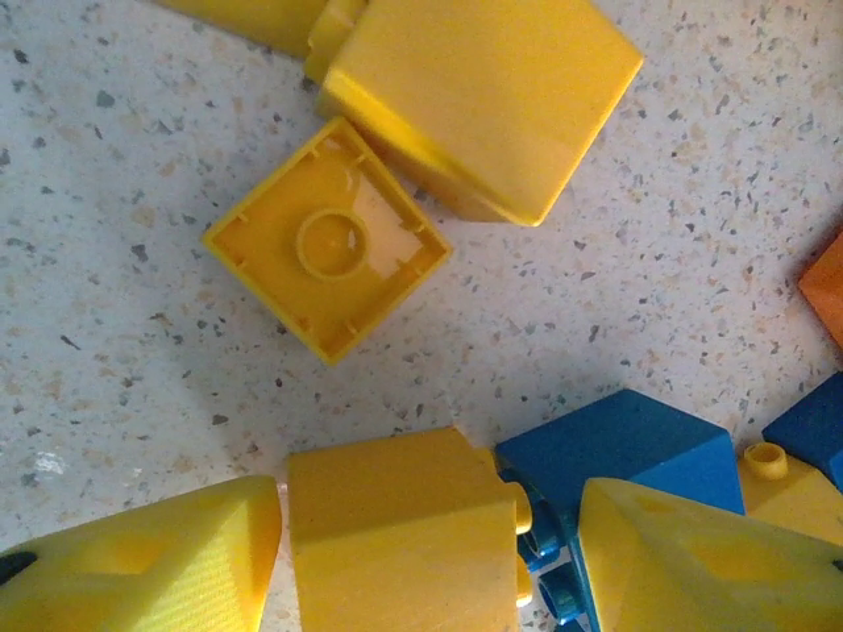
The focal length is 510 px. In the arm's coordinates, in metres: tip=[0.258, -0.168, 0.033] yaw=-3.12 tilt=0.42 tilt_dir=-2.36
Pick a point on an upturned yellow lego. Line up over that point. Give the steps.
Upturned yellow lego: at (326, 241)
Where the gripper would land: (428, 503)
Gap right in the picture ≈ -0.015 m
Gap up in the picture ≈ 0.047 m
Picture right, in the arm's axes = (cos(yaw), sin(yaw)) = (cos(-3.12), sin(-3.12)) = (-1.000, -0.022)
Picture up, in the arm's axes = (-sin(yaw), cos(yaw)) = (0.022, -1.000)
Move = gap right × picture right + gap up × picture up = -0.015 × (-1.000, -0.022) + 0.047 × (0.022, -1.000) = (0.016, -0.047) m
New position = tip + move = (0.258, -0.168) + (0.016, -0.047) = (0.274, -0.215) m
Length of the move = √(0.016² + (-0.047)²) = 0.050 m
Lined up already (within 0.02 m)? 0.050 ≥ 0.02, so no
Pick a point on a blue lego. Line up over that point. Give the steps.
Blue lego: at (619, 447)
Where the gripper would land: (428, 503)
Gap right in the picture ≈ 0.045 m
Gap up in the picture ≈ 0.003 m
Picture right, in the arm's axes = (cos(yaw), sin(yaw)) = (cos(-3.12), sin(-3.12)) = (-1.000, -0.022)
Picture up, in the arm's axes = (-sin(yaw), cos(yaw)) = (0.022, -1.000)
Move = gap right × picture right + gap up × picture up = 0.045 × (-1.000, -0.022) + 0.003 × (0.022, -1.000) = (-0.045, -0.004) m
New position = tip + move = (0.258, -0.168) + (-0.045, -0.004) = (0.213, -0.172) m
Length of the move = √((-0.045)² + (-0.004)²) = 0.045 m
Lined up already (within 0.02 m)? 0.045 ≥ 0.02, so no
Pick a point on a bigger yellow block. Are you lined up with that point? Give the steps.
Bigger yellow block: at (481, 92)
Where the gripper would land: (428, 503)
Gap right in the picture ≈ 0.005 m
Gap up in the picture ≈ 0.069 m
Picture right, in the arm's axes = (cos(yaw), sin(yaw)) = (cos(-3.12), sin(-3.12)) = (-1.000, -0.022)
Picture up, in the arm's axes = (-sin(yaw), cos(yaw)) = (0.022, -1.000)
Move = gap right × picture right + gap up × picture up = 0.005 × (-1.000, -0.022) + 0.069 × (0.022, -1.000) = (-0.003, -0.069) m
New position = tip + move = (0.258, -0.168) + (-0.003, -0.069) = (0.255, -0.237) m
Length of the move = √((-0.003)² + (-0.069)²) = 0.069 m
Lined up (within 0.02 m)? 0.069 ≥ 0.02, so no
